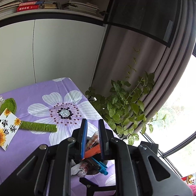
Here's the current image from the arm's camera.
<question>At what distance from the camera does the orange pen at (91, 151) appear? Tell me briefly.</question>
<answer>124 mm from the camera.</answer>
<question>What depth would a depth sensor at the camera report for the surface at (56, 41)? Tell me briefly.</question>
<answer>Depth: 456 mm.</answer>
<question>Can you estimate how far the surface at (125, 31) is from the orange pen at (91, 151)? Tell me briefly.</question>
<answer>About 759 mm, straight-line.</answer>
<question>How far back from the lens is the surface at (31, 60)? Answer in a sentence.</question>
<answer>I'd estimate 426 mm.</answer>
<question>So how far away from us is the surface at (133, 97) in this picture? Tell me briefly.</question>
<answer>Roughly 585 mm.</answer>
<question>From this vantage point, how far off is the surface at (122, 123)? Tell me briefly.</question>
<answer>Somewhere near 612 mm.</answer>
<question>Tell me the distance between the surface at (133, 97) and the surface at (56, 41). Answer in a sentence.</question>
<answer>It comes to 612 mm.</answer>
<question>From the camera, how far is the surface at (101, 28)? Answer in a sentence.</question>
<answer>I'd estimate 573 mm.</answer>
